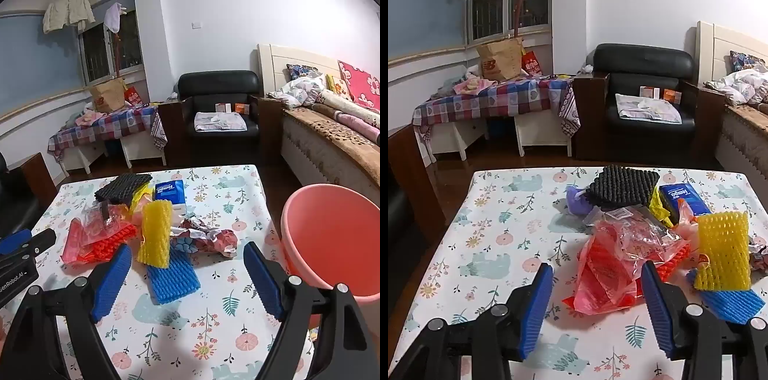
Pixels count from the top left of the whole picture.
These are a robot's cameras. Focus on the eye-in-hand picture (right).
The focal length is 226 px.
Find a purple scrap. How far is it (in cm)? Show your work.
Position in the image: (578, 202)
Edges: (579, 188), (579, 215)
Apparent size = 215 − 188 = 27 px
Physical size ≈ 3.7 cm
Depth = focal length × physical size / apparent size = 226 × 3.7 / 27 = 31.0 cm
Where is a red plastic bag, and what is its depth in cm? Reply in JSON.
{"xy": [614, 265], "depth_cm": 19.4}
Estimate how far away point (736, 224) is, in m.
0.189
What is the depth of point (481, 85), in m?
1.226
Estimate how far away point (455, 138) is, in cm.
139.7
